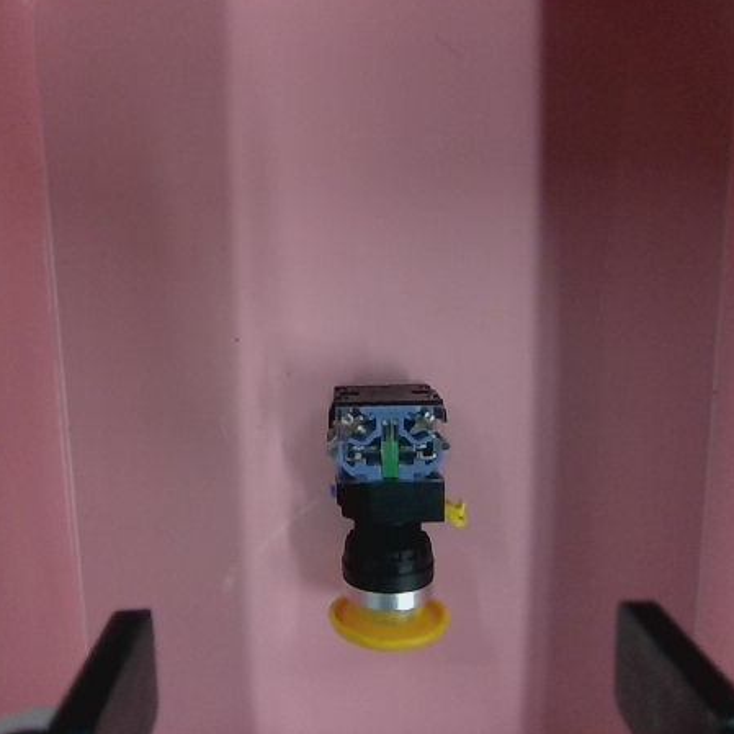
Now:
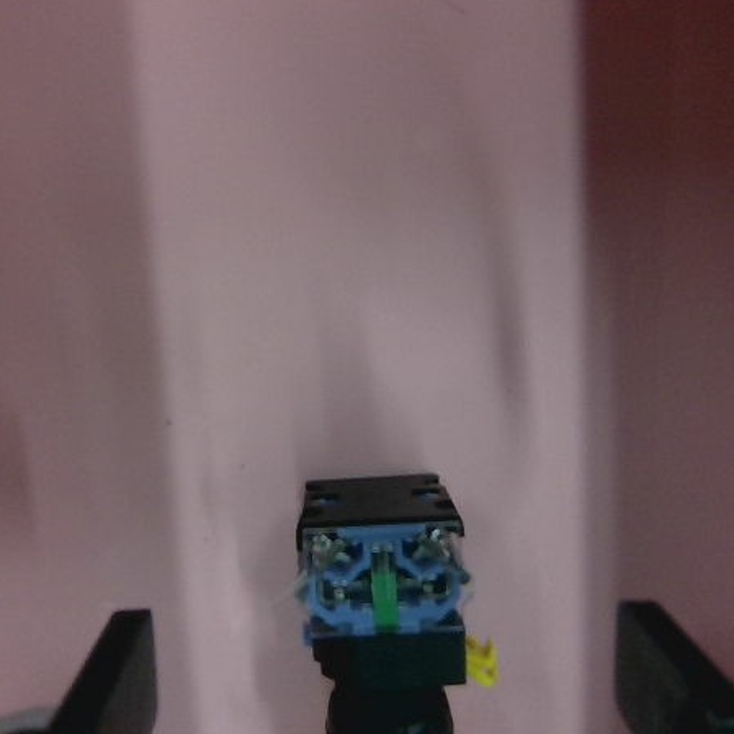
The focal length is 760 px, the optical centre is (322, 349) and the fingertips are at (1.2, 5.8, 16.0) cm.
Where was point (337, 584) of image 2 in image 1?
[357, 448]
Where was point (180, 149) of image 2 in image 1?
[257, 143]
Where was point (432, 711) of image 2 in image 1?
[419, 543]
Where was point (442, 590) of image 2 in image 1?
[430, 454]
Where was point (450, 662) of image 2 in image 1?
[434, 505]
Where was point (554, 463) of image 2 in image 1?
[513, 379]
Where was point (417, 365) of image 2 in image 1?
[418, 305]
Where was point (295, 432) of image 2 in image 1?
[327, 352]
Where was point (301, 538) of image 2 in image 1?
[333, 416]
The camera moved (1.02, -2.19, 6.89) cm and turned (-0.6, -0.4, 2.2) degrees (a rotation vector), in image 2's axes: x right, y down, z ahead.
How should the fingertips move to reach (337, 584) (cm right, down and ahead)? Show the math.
Match in image 1: (357, 448)
Lens distortion: small
With the camera's turn undone = (357, 448) rotated by (0.6, 0.4, -2.2) degrees = (366, 438)
Shift in y = 438 − 584 = -146 px
Pixels from centre = 438 − 349 = 89 px
Depth = (focal length × move down − pixels from centre × move ahead) ÷ shift = (760 × (-2.19) − 89 × 6.89) ÷ (-146) = (-1664.4 − 613.21) ÷ (-146) = -2277.61 ÷ (-146) = 15.6 cm
Right of the camera = (x − centre x) × depth ÷ focal length = (337 − 322) × 15.6 ÷ 760 = 0.3 cm
Down from the camera = (y − centre y) × depth ÷ focal length = (584 − 349) × 15.6 ÷ 760 = 4.8 cm
From the fingertips = (right, down, depth) − fingertips = (0.3, 4.8, 15.6) − (1.2, 5.8, 16.0) = (-0.9, -1.0, -0.4) cm
Is that point where the fingertips would close? maybe
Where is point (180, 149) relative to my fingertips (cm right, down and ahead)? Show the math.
Match in image 1: (257, 143)
Lens distortion: small
With the camera's turn undone = (257, 143) rotated by (0.6, 0.4, -2.2) degrees = (254, 137)
Shift in x = 254 − 180 = 74 px
Pixels from centre = 254 − 322 = -68 px
Depth = (focal length × move right − pixels from centre × move ahead) ÷ shift = (760 × 1.02 − (-68) × 6.89) ÷ 74 = (775.2 − (-468.52)) ÷ 74 = 1243.72 ÷ 74 = 16.8 cm
Right of the camera = (x − centre x) × depth ÷ focal length = (180 − 322) × 16.8 ÷ 760 = -3.1 cm
Down from the camera = (y − centre y) × depth ÷ focal length = (149 − 349) × 16.8 ÷ 760 = -4.4 cm
From the fingertips = (right, down, depth) − fingertips = (-3.1, -4.4, 16.8) − (1.2, 5.8, 16.0) = (-4.3, -10.2, 0.8) cm
Is that point where the fingertips would close? no
